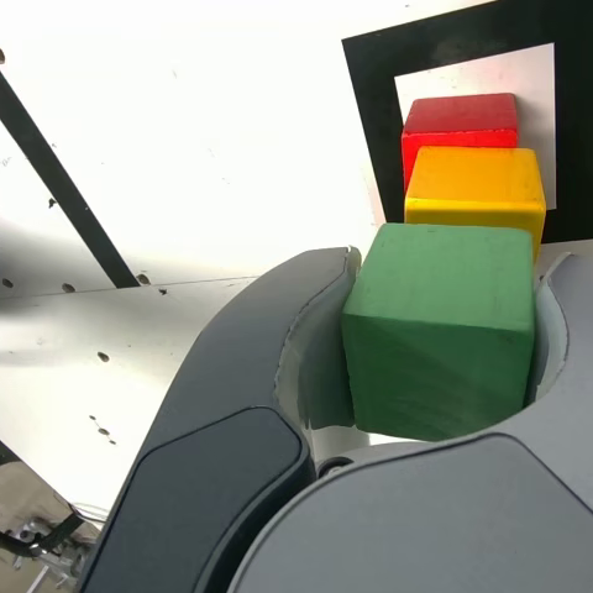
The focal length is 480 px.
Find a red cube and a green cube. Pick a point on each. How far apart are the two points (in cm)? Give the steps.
Red cube: at (460, 120), depth ≈ 17.6 cm
Green cube: at (441, 329), depth ≈ 9.4 cm
Difference across the image ≈ 7.4 cm
Depth difference = 17.6 - 9.4 = 8.2 cm
Distance = √(difference across the image² + depth difference²) = √(7.4² + 8.2²) = 11.0 cm
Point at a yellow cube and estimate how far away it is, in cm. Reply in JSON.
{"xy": [476, 185], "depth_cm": 14.6}
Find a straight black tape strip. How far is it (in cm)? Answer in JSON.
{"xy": [43, 162], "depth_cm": 26.4}
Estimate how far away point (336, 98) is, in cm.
20.9
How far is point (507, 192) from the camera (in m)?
0.141
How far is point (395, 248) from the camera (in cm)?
11.3
